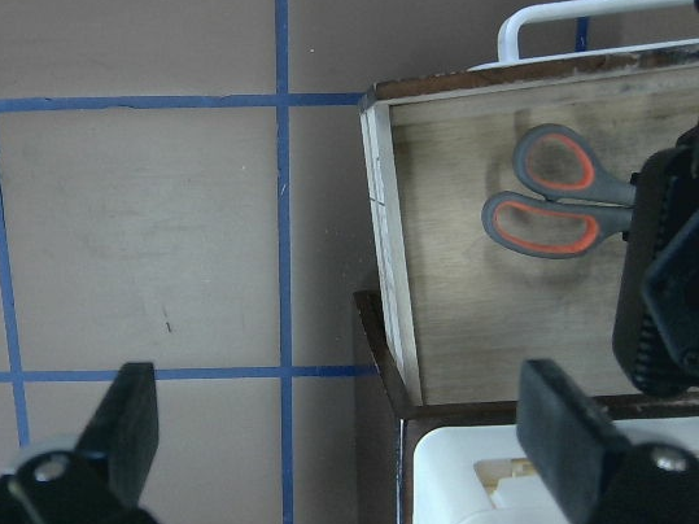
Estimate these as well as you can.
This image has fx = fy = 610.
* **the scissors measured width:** 7.4 centimeters
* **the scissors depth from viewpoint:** 38.2 centimeters
